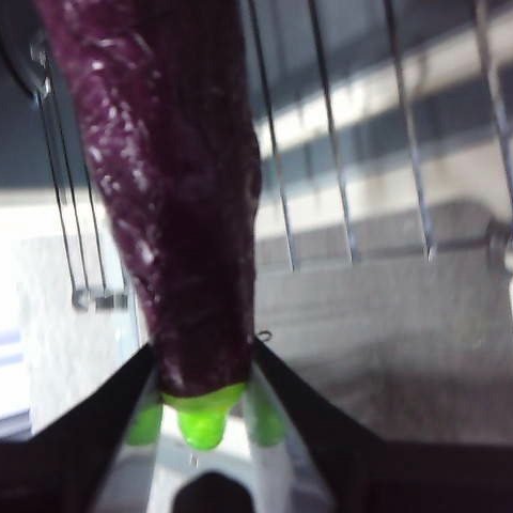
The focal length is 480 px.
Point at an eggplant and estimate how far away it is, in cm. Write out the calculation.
Position in the image: (167, 215)
Opposite edges: (105, 205), (258, 155)
Apparent size = sqrt((258 - 105)^2 + (205 - 155)^2) = 161 px
Actual size ≈ 3.3 cm
Distance = focal length * actual size / apparent size = 480 * 3.3 / 161 = 9.8 cm
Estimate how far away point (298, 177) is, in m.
0.215
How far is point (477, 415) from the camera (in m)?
0.192
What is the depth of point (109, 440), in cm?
7.9
